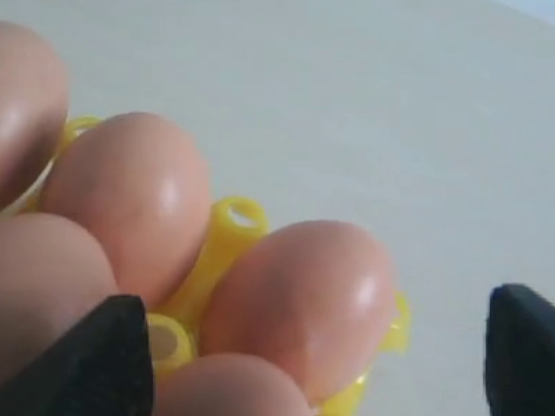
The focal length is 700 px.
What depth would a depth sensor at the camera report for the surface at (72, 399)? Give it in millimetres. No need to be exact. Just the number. 90
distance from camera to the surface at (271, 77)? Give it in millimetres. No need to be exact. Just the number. 308
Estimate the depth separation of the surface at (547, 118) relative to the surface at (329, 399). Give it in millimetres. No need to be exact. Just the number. 185
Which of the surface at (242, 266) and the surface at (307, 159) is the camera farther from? surface at (307, 159)
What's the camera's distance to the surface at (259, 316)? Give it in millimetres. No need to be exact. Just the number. 172
